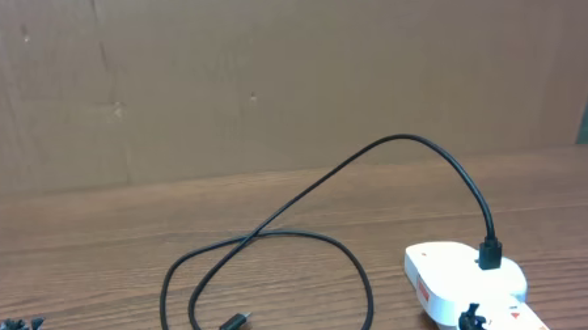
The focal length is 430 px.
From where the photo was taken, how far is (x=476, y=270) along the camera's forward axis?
0.317m

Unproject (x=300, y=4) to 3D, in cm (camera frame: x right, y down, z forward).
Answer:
(0.7, -20.7, 56.5)

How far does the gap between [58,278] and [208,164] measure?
0.273m

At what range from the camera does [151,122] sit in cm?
59.7

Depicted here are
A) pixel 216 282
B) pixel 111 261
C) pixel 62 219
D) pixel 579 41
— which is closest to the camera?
pixel 216 282

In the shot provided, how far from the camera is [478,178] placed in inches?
23.34

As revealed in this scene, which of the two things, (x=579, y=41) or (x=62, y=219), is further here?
(x=579, y=41)

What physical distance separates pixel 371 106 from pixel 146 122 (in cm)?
32.3

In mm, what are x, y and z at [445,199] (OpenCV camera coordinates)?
(185, 44, 542)

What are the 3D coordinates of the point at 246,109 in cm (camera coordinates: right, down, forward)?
(-6.8, -7.9, 60.7)

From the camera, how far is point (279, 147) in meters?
0.633

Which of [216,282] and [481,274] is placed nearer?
[481,274]

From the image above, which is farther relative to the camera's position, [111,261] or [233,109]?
[233,109]

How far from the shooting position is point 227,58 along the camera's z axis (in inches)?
22.74

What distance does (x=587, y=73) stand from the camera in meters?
0.649

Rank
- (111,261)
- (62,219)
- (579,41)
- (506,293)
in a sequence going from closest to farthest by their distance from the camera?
(506,293) → (111,261) → (62,219) → (579,41)

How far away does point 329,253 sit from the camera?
0.442m

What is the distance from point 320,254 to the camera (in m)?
0.440

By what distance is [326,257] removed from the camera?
437 mm

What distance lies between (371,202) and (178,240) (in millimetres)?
242

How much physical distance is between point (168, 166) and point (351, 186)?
0.269m

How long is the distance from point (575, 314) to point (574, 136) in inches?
16.42

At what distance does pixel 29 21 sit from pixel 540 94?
2.336 ft
